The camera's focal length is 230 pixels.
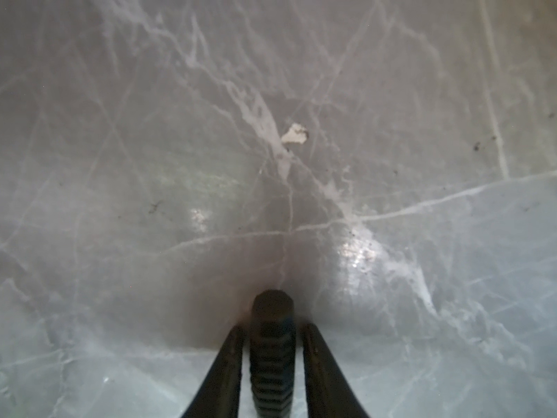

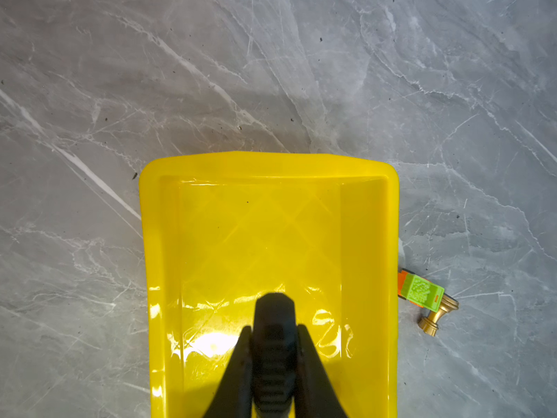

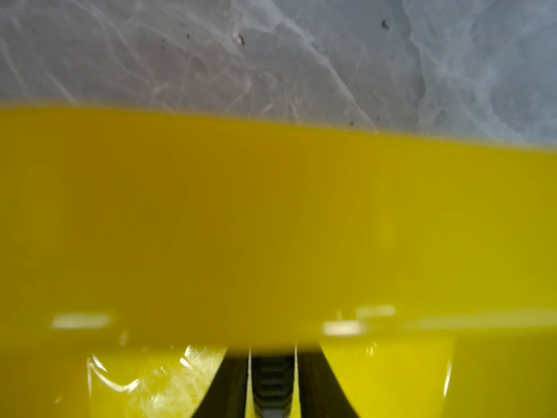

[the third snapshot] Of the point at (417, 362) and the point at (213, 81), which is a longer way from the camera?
The point at (417, 362) is further away.

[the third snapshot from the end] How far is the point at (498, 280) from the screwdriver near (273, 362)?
91mm or so.

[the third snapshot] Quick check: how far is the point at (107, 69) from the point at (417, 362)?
The distance is about 172mm.

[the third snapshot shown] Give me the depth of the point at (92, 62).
I'd estimate 75mm.

